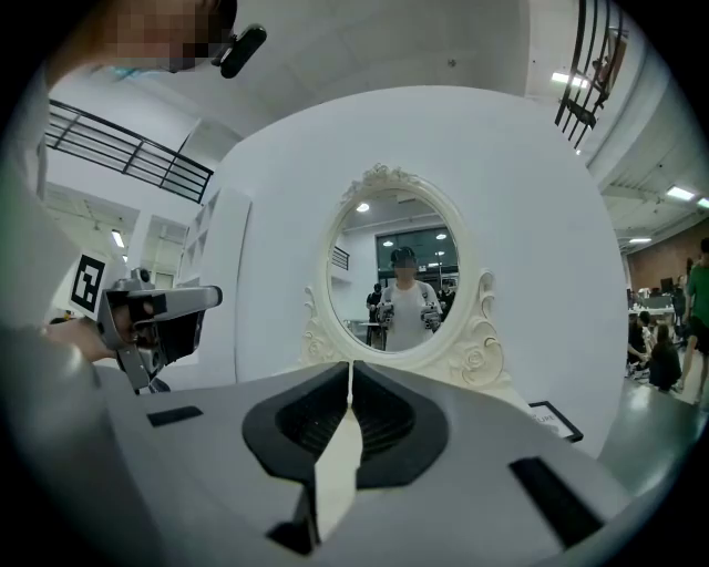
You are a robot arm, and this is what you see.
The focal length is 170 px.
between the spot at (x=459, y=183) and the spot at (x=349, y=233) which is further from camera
The farther one is the spot at (x=349, y=233).
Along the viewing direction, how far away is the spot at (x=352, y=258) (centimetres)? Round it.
Somewhere near 62 cm.
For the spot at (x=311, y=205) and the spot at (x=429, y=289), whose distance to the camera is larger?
Probably the spot at (x=311, y=205).
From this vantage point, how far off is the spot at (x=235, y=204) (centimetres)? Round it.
I'd estimate 96 cm.
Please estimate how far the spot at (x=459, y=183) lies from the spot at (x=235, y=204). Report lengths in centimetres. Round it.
Around 130 cm.
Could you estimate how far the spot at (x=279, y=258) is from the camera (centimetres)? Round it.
About 79 cm from the camera.
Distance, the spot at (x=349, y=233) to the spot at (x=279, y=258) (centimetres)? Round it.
I get 39 cm.
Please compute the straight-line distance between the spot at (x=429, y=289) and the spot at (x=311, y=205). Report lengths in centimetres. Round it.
It's about 63 cm.
